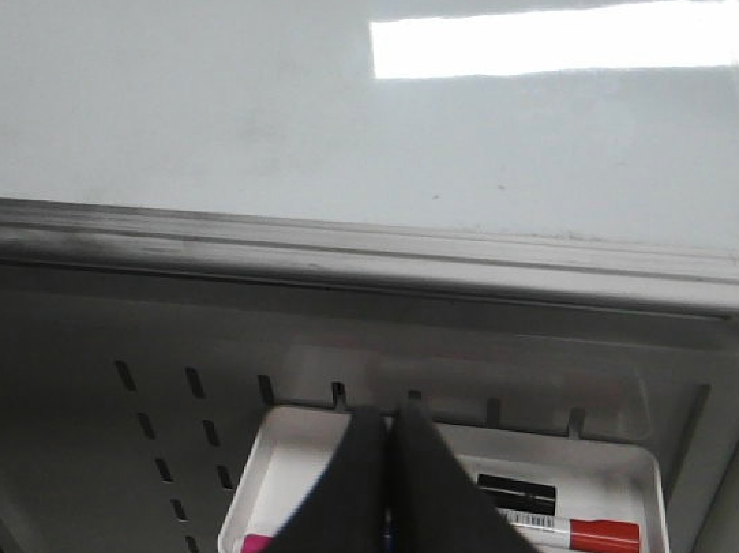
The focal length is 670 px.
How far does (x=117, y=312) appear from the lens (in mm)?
329

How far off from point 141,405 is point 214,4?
22.8cm

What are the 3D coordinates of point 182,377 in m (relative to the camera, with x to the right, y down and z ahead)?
(-0.099, 0.054, 0.360)

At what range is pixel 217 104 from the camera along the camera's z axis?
248 millimetres

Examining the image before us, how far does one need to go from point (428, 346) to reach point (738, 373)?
0.432 ft

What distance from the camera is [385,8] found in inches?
9.54

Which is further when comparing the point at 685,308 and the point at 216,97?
the point at 216,97

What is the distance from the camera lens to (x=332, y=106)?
24.0 cm

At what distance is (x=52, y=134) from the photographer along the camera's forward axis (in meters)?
0.257

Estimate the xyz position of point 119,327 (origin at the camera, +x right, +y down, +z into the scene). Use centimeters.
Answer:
(-12.5, 2.5, 34.0)

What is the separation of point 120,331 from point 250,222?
0.141 metres

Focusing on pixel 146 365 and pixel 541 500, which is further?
pixel 146 365

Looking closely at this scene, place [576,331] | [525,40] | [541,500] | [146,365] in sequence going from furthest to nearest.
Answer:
[146,365] > [541,500] > [576,331] > [525,40]

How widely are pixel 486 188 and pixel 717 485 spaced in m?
0.209

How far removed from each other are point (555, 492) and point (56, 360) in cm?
26.9

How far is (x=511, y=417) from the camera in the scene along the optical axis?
0.340m

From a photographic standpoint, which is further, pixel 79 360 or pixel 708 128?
pixel 79 360

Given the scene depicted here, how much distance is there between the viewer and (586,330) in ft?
0.908

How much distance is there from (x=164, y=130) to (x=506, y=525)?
21.2 centimetres

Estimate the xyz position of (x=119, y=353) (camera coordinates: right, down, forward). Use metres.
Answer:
(-0.130, 0.040, 0.355)

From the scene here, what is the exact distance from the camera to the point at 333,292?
24.5 centimetres

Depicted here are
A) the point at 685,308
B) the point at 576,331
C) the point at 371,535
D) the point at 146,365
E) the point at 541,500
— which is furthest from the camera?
the point at 146,365

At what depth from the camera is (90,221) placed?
24.7 centimetres
